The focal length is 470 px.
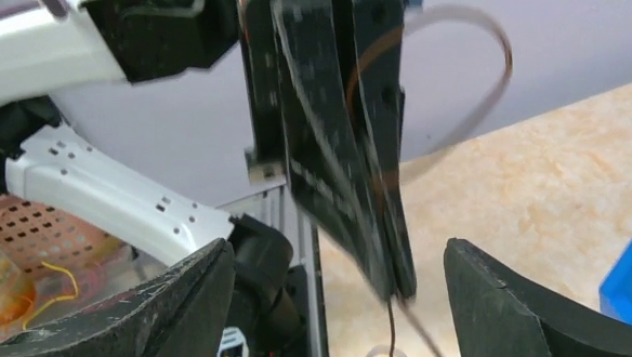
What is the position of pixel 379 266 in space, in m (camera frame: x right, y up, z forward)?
(0.025, -0.034, 0.179)

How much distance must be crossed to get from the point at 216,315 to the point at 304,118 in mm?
103

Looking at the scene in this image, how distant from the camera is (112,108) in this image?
714 millimetres

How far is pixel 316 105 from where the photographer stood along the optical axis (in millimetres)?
183

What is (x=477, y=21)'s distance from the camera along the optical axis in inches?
25.92

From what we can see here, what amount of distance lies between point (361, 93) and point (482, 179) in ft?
1.58

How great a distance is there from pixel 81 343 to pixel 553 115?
0.73 meters

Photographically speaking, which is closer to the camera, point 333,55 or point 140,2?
point 333,55

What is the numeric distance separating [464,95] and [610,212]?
0.30 m

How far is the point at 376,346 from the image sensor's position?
0.48 metres

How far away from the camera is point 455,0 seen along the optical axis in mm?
643

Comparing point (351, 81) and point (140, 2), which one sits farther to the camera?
point (140, 2)

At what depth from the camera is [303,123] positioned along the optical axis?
0.688ft

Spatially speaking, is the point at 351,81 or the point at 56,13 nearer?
the point at 351,81

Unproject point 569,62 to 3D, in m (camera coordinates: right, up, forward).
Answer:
(0.393, 0.181, 0.694)

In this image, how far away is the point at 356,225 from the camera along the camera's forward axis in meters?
0.19

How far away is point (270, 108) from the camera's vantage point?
21.1 cm

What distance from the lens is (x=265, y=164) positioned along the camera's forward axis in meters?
0.23

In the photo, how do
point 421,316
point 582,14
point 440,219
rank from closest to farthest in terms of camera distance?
point 421,316 < point 440,219 < point 582,14

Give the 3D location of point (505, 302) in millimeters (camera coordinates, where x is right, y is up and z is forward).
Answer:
(39, -25, 92)

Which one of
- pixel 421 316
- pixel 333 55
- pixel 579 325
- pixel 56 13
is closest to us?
pixel 579 325

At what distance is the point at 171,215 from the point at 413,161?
1.307 feet

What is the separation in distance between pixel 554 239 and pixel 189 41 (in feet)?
1.39
